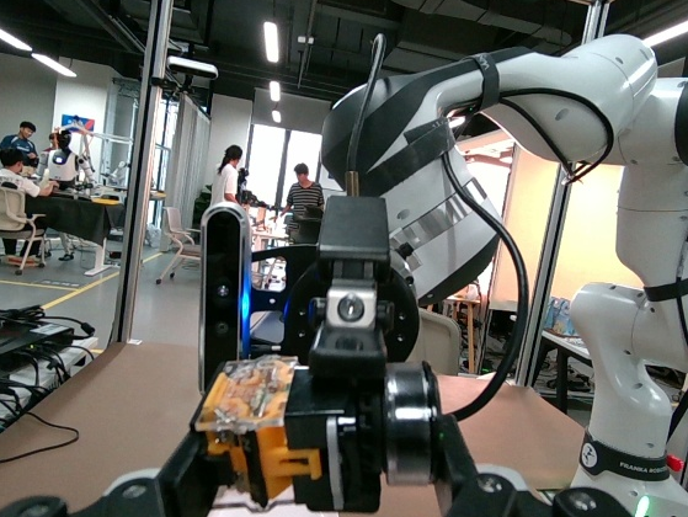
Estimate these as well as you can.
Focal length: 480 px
Give the depth of pixel (x=680, y=154) relative to the camera. Tell me briefly.
0.525 metres.
Give the depth of pixel (x=677, y=300) relative to the camera. Tell me briefly.
0.639 metres.
Give the depth of pixel (x=401, y=310) relative to the camera. Tell me briefly.
0.239 metres.
Give the depth of pixel (x=133, y=358) relative to the camera. Tell me briefly.
1.255 metres.
Give the depth of pixel (x=126, y=320) relative to the camera. Tell me briefly.
1.392 metres.
Give the depth of pixel (x=207, y=305) relative to the camera. Tell me briefly.
0.220 metres.
